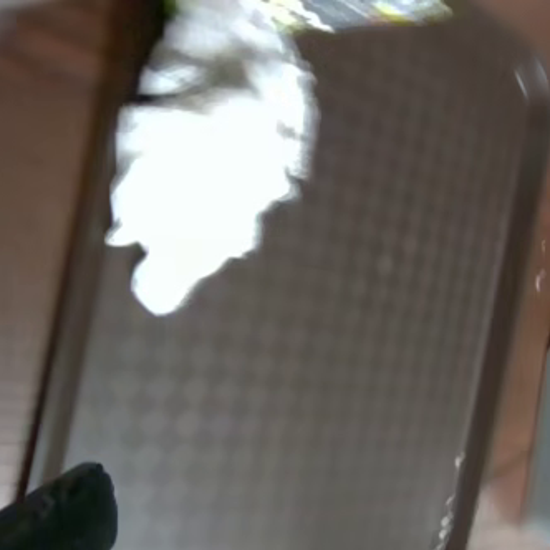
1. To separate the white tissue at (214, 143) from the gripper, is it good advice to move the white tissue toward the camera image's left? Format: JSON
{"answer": "yes"}
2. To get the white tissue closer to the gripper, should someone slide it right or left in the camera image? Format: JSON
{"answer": "right"}
